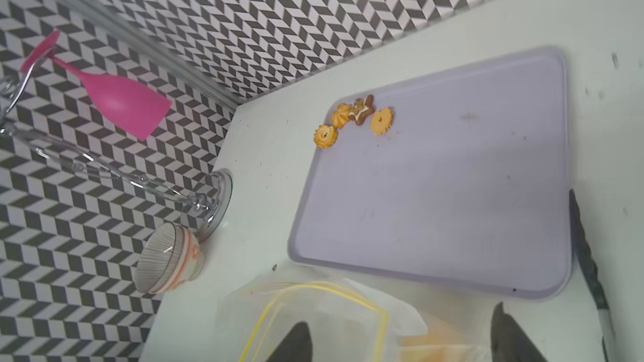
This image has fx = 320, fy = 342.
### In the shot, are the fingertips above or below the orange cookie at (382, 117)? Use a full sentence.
In the shot, the fingertips are below the orange cookie at (382, 117).

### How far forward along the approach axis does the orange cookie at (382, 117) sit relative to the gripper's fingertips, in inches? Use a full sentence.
In the gripper's forward direction, the gap from the tips to the orange cookie at (382, 117) measures 14.5 in.

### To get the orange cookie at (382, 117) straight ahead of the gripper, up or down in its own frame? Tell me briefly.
It's down in the gripper's frame.

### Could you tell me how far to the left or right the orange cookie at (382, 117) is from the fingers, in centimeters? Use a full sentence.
The left-right offset of the orange cookie at (382, 117) with respect to the end effector is 1.9 cm to the right.

